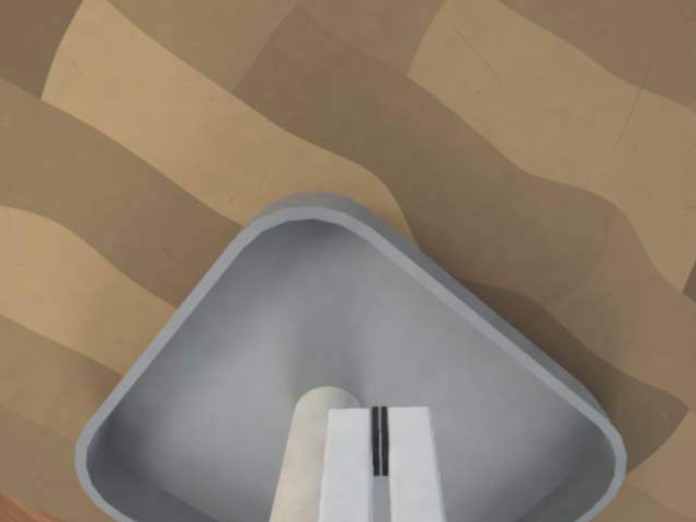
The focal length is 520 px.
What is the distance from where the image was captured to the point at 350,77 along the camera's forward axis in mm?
185

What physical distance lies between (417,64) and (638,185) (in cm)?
9.6

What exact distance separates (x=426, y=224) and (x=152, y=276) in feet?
0.36

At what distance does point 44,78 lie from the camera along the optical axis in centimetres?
19.0

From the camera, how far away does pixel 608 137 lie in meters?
0.19

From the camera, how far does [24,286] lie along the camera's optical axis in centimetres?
21.8

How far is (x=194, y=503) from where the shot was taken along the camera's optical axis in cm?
24.9

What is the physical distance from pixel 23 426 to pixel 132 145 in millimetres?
138

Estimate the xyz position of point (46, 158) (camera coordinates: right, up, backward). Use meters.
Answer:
(-0.110, 0.038, -0.200)

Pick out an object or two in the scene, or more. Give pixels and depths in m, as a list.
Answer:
- cylinder (307, 456): 0.185 m
- tray (362, 345): 0.218 m

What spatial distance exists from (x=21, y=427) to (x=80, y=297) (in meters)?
0.07

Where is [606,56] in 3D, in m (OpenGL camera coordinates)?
(0.091, 0.072, -0.178)

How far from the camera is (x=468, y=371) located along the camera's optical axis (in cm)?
22.0

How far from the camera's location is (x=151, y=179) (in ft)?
0.66

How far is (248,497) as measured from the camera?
0.25m
